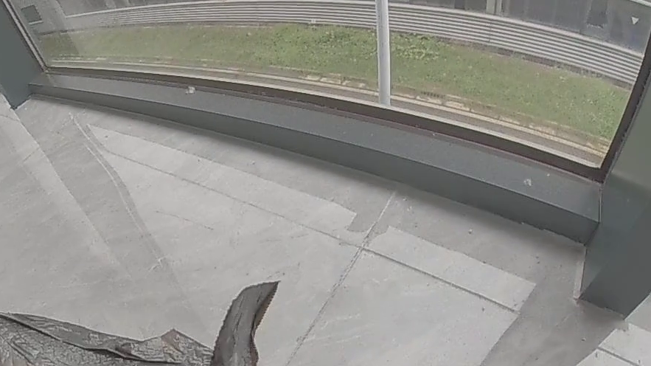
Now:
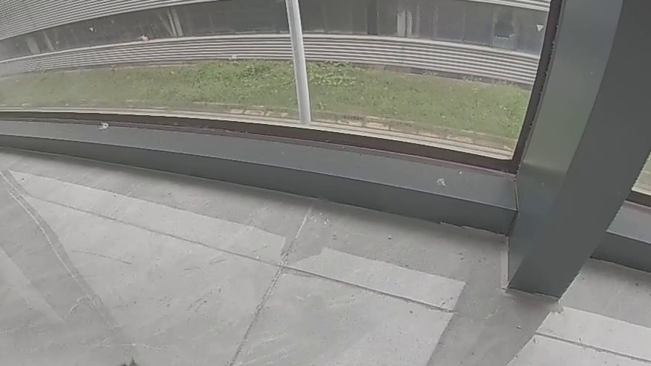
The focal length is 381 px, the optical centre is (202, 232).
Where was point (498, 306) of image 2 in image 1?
[566, 315]
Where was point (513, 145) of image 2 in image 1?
[601, 150]
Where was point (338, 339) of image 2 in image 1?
[409, 326]
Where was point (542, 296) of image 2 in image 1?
[611, 311]
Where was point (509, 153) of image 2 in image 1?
[597, 160]
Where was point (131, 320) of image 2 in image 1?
[210, 284]
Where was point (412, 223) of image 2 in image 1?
[494, 220]
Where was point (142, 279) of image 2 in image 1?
[223, 245]
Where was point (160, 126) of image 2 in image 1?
[247, 95]
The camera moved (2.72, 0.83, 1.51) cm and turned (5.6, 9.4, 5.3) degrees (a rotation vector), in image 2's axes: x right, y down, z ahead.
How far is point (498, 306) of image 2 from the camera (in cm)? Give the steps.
Same point in image 1: (566, 315)
Lens distortion: too large to triangulate
Estimated depth ≈ 34.6 cm
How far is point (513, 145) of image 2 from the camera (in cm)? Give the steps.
Same point in image 1: (601, 150)
Lens distortion: too large to triangulate
Estimated depth ≈ 39.4 cm
